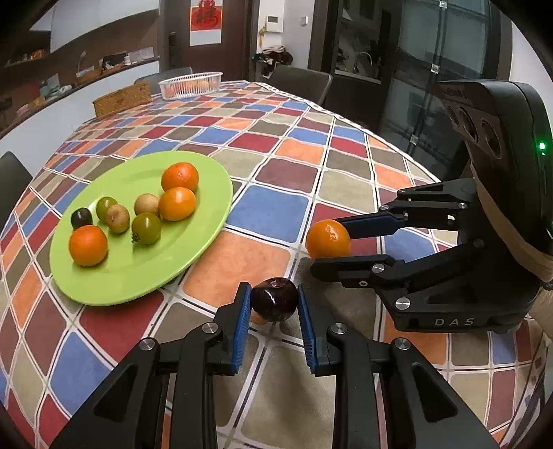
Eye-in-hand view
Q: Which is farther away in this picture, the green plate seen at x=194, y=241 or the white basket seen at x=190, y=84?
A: The white basket
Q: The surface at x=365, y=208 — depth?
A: 0.223 meters
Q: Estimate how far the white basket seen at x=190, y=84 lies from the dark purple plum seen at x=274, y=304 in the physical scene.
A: 0.821 meters
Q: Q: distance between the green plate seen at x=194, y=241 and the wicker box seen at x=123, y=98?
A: 0.861 meters
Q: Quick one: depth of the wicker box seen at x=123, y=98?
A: 0.549 meters
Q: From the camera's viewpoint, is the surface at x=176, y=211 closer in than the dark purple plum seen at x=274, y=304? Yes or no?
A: No
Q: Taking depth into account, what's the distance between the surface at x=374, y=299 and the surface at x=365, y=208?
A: 0.113 meters
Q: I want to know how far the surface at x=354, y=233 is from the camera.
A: 0.156 meters
